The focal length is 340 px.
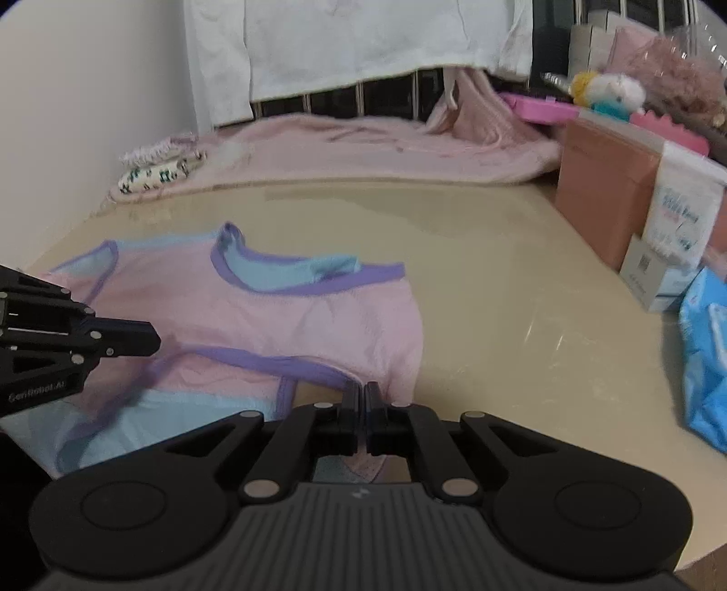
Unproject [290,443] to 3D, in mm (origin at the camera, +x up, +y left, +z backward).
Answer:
(-31, 17, -74)

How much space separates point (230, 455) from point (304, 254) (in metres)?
0.275

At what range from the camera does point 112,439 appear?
160 millimetres

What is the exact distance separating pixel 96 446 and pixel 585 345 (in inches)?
13.45

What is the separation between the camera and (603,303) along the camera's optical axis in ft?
0.807

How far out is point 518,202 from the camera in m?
0.421

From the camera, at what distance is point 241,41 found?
57.2 centimetres

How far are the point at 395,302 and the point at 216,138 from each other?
2.398ft

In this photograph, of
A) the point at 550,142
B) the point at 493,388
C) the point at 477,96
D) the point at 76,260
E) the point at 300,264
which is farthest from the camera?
the point at 477,96

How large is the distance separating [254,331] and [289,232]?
168mm

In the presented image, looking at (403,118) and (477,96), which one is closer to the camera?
(477,96)

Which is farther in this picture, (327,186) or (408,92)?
(408,92)

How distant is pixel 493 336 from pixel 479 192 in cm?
29.9

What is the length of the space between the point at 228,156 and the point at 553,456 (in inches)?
26.43

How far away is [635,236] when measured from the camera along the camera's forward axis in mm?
246

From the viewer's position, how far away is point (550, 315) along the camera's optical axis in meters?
0.240

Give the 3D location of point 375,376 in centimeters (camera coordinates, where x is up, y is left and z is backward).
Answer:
(-3.8, -0.7, -19.3)

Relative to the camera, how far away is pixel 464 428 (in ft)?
0.279

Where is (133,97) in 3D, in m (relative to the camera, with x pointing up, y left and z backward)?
(0.539, 0.583, -0.595)

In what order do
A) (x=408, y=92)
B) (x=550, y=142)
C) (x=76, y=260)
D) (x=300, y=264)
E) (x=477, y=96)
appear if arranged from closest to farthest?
(x=300, y=264), (x=76, y=260), (x=550, y=142), (x=477, y=96), (x=408, y=92)

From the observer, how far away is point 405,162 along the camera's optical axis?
0.548 meters

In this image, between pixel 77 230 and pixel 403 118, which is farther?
pixel 403 118

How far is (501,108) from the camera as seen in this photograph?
0.522 metres
